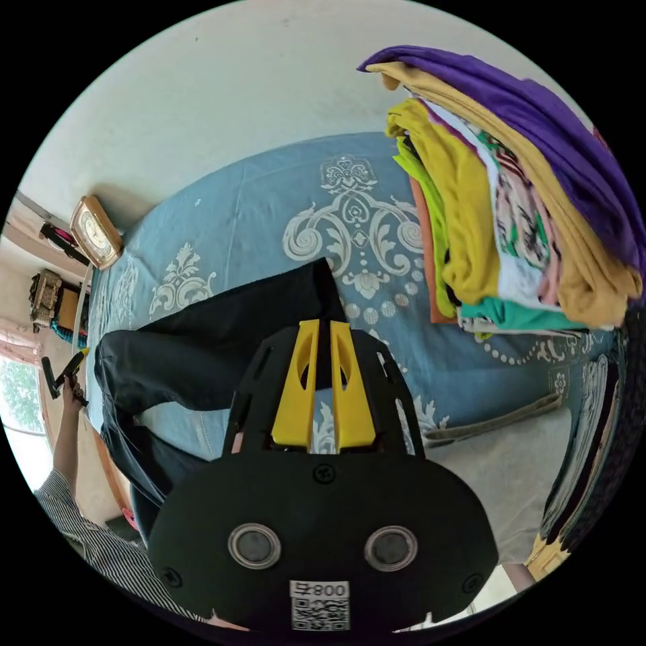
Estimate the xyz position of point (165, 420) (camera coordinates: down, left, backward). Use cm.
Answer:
(15.3, 27.0, -22.7)

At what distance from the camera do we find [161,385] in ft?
0.732

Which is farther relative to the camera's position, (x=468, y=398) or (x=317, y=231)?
(x=317, y=231)

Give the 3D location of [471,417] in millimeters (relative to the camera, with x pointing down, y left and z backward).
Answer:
(90, -149, -149)

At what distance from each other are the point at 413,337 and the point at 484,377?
90 millimetres

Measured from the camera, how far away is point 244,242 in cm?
23.9

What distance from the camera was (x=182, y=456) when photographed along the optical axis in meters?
0.208

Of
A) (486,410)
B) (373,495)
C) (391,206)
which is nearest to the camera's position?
(373,495)

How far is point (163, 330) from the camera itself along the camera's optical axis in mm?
245

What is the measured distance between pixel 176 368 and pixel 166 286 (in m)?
0.160

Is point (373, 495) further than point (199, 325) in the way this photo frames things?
No

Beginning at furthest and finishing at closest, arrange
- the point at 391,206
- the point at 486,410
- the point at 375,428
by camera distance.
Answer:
1. the point at 391,206
2. the point at 486,410
3. the point at 375,428

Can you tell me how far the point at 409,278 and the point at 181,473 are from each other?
0.440 meters

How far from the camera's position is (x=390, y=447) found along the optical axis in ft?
0.184

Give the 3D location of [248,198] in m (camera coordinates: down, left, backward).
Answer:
(-0.215, 0.127, -0.253)

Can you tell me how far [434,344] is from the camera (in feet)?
0.556

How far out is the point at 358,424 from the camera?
64 millimetres

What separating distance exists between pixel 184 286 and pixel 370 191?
0.317 m

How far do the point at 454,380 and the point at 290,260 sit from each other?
22.3 centimetres

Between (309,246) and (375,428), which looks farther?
(309,246)

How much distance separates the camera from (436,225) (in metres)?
0.145

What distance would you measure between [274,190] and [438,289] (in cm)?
27.3

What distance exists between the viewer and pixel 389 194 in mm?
207
